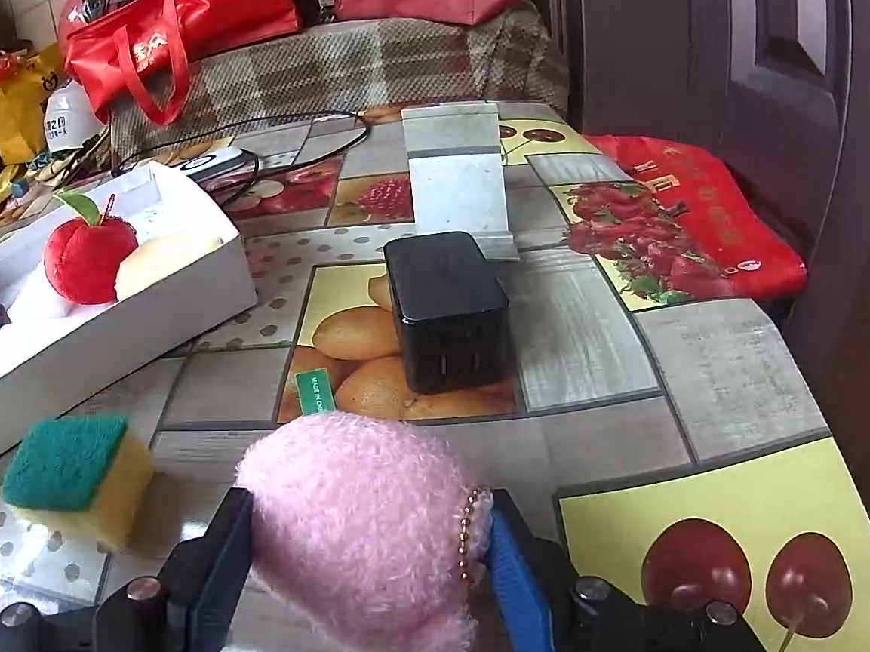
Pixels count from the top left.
To pick up the black block, how wide is it across (inches)? -> 1.7 inches.
Guess how far the pale folded card is from the lens. (in inches) -> 9.8 inches.
Could you tell me how far apart the pale folded card @ x=460, y=176 and the red plush apple @ x=87, y=259 really are (inches)? -> 8.8 inches.
Which sits closer to the camera, the white box or the fluffy pink plush toy, in this frame? -> The fluffy pink plush toy.
